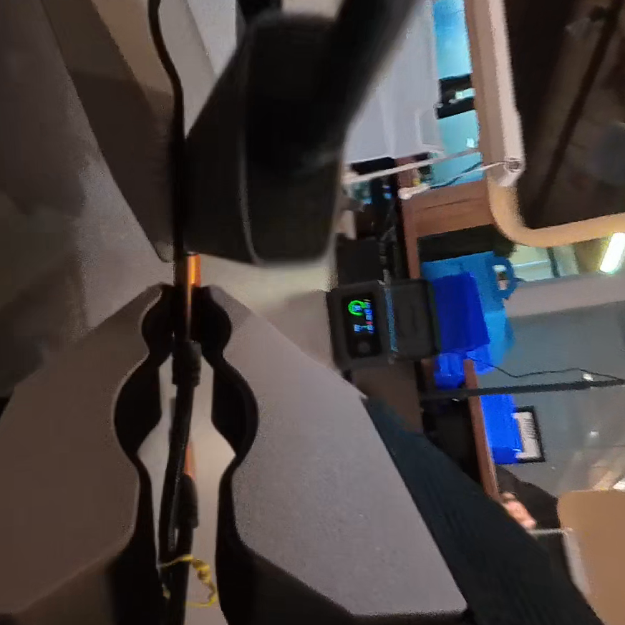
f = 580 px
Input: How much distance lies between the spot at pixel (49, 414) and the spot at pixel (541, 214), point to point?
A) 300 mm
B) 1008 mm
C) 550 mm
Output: C
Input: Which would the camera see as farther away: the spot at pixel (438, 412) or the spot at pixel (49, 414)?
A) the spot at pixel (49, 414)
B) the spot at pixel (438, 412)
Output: B
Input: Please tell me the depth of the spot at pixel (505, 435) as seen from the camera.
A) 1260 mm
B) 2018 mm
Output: B
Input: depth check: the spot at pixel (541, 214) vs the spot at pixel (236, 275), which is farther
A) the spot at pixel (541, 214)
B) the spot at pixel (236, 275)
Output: A
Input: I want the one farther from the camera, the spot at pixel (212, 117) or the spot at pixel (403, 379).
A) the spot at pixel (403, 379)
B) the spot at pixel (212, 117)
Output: A
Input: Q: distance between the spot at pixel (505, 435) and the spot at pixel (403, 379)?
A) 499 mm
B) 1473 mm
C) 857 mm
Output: B
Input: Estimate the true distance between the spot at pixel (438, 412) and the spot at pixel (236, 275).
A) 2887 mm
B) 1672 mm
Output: B
